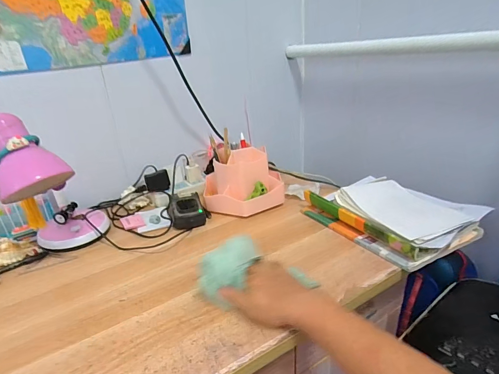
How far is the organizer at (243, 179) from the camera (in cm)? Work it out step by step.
Opposite edges: (204, 189), (285, 189)
True size ≈ 18.0 cm
Size in pixels = 285 − 204 = 81 px
Focal length ≈ 340 px
Depth = focal length × true size / size in pixels = 340 × 18.0 / 81 = 75.6 cm
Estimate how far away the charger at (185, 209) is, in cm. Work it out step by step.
Opposite edges: (168, 211), (205, 211)
True size ≈ 7.9 cm
Size in pixels = 205 − 168 = 37 px
Depth = focal length × true size / size in pixels = 340 × 7.9 / 37 = 72.6 cm
